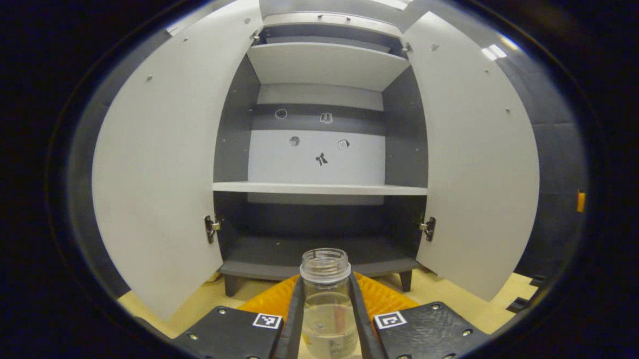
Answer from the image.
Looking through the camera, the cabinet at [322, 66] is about 48.7 centimetres away.
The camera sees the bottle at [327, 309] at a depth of 10.8 centimetres.
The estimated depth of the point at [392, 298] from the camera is 8.9 centimetres.
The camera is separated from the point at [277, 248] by 45.0 centimetres.
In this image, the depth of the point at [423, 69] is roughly 32.1 centimetres.
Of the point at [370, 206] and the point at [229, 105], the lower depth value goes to the point at [229, 105].
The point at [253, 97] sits 54.6 centimetres from the camera.
